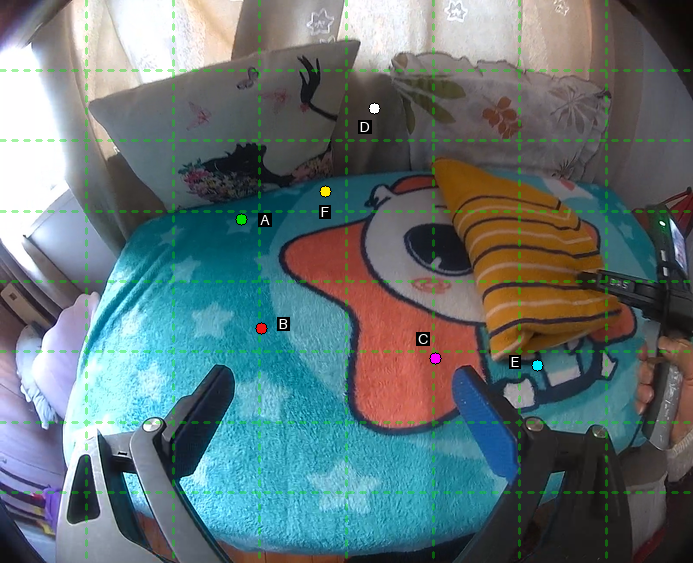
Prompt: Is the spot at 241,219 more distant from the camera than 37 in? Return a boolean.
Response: False

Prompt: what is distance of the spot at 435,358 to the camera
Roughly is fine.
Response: Its depth is about 9 in.

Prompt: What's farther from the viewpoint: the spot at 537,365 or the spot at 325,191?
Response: The spot at 325,191 sits farther back.

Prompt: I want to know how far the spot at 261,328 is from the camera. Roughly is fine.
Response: Looks like 11 in.

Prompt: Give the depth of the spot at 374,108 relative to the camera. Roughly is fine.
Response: It's 14 in away.

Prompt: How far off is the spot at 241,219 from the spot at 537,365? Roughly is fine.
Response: Looks like 18 in.

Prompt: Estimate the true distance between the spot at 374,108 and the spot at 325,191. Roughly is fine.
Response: Close to 7 in.

